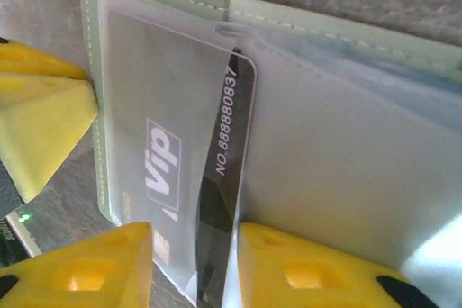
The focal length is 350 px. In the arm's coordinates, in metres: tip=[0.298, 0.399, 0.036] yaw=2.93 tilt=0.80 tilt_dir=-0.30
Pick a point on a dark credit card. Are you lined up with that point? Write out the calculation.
Dark credit card: pixel (230, 154)
Spot straight below the gripper: (222, 219)
Gap right in the image ≈ 0.001 m
Gap up in the image ≈ 0.021 m
Image right, in the arm's axes = (cos(yaw), sin(yaw)) = (cos(2.93), sin(2.93)) = (-0.978, 0.210)
Image up, in the arm's axes = (-sin(yaw), cos(yaw)) = (-0.210, -0.978)
Move = gap right · image right + gap up · image up = 0.001 · (-0.978, 0.210) + 0.021 · (-0.210, -0.978) = (-0.005, -0.020) m
Goal = tip + move = (0.298, 0.399) + (-0.005, -0.020) = (0.293, 0.379) m
Distance to move = √((-0.005)² + (-0.020)²) = 0.021 m
Lined up (within 0.02 m)? 0.021 ≥ 0.02, so no
